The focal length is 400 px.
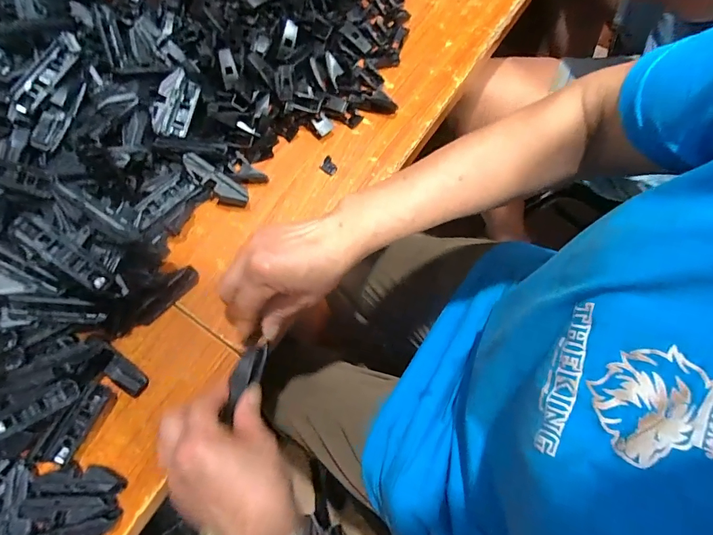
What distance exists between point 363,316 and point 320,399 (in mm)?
200

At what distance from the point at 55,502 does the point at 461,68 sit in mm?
579

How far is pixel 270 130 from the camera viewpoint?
17.34 inches

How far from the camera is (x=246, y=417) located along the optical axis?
321 millimetres

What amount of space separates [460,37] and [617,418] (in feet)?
1.462

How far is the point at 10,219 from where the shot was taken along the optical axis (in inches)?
13.18

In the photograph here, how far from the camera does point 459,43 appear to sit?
1.559 ft

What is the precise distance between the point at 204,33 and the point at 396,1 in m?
0.234

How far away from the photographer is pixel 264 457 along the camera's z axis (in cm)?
28.4

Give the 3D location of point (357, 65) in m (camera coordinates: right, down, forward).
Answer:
(0.001, -0.236, 0.466)

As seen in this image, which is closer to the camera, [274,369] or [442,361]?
[442,361]

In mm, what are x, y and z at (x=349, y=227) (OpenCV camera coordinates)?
(-6, -32, 325)

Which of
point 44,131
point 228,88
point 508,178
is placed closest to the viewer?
point 508,178

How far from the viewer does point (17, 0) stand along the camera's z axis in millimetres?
381

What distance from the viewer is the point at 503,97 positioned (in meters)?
0.573

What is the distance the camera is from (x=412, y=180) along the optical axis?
13.01 inches

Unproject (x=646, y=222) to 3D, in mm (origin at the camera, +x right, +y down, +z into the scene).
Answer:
(169, -26, 232)

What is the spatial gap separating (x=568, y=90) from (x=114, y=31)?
0.460 meters

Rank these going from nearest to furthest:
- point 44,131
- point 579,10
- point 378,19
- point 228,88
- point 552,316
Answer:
point 552,316
point 44,131
point 228,88
point 378,19
point 579,10

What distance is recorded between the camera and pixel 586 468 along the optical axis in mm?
209

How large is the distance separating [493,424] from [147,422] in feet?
1.008

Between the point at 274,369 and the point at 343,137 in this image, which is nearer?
the point at 343,137

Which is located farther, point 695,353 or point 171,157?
point 171,157
